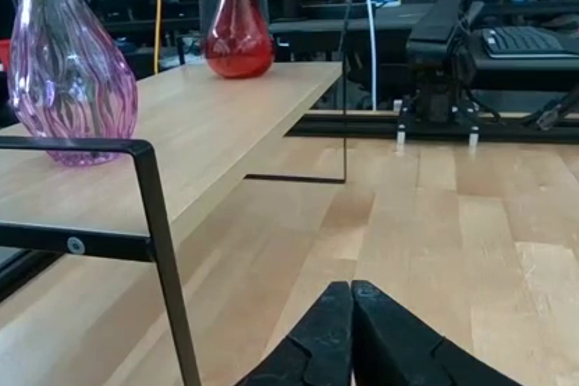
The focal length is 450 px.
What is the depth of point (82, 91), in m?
0.22
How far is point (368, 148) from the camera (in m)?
0.69
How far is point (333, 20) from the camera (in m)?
1.08
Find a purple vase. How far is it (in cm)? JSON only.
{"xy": [73, 81], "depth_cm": 21.5}
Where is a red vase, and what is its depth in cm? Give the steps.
Pixel: (240, 42)
Edge pixels: (212, 24), (266, 24)
Size in the image = 266 - 212 = 54 px
True size: about 5.2 cm
Depth = focal length * true size / size in the image = 450 * 5.2 / 54 = 43.3 cm
